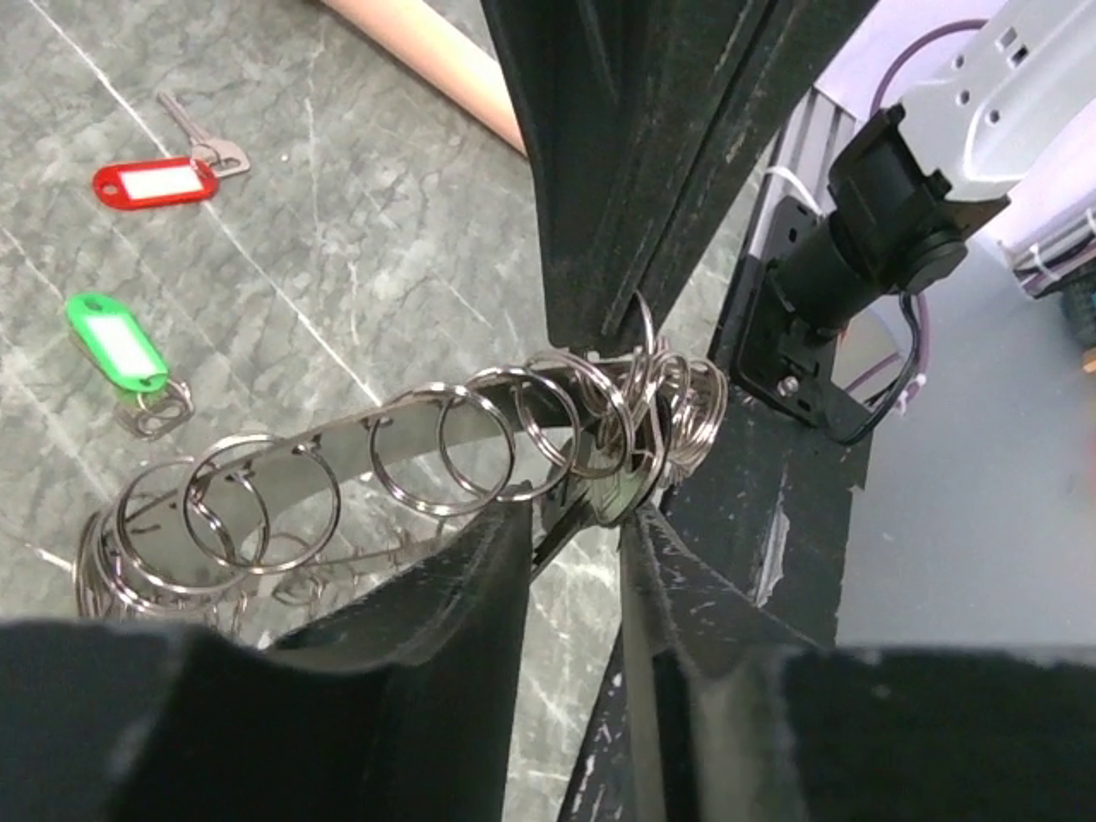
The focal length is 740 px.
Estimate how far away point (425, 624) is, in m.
0.081
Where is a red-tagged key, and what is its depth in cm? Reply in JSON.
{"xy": [172, 180], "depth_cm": 32.9}
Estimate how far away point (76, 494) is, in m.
0.261
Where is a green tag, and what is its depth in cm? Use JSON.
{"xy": [107, 326], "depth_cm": 28.4}
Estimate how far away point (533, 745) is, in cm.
30.0
